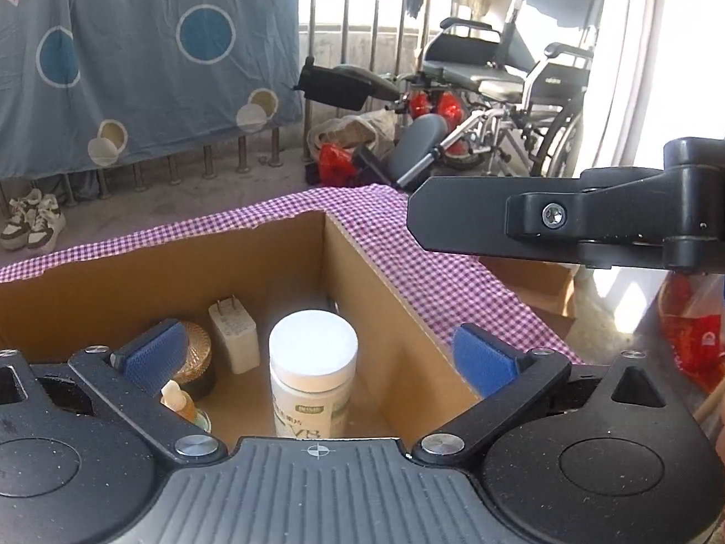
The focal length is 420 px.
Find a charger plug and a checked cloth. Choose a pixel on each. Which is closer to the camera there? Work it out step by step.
Charger plug: pixel (235, 333), depth ≈ 29.2 cm
Checked cloth: pixel (436, 271), depth ≈ 42.7 cm
Comparison: 29.2 < 42.7
Answer: charger plug
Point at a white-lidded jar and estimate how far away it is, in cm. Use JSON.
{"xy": [312, 374], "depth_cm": 20.0}
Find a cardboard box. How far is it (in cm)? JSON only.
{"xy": [374, 271], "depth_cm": 26.7}
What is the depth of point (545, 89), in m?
1.02
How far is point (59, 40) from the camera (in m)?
1.02
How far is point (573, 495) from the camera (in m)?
0.04
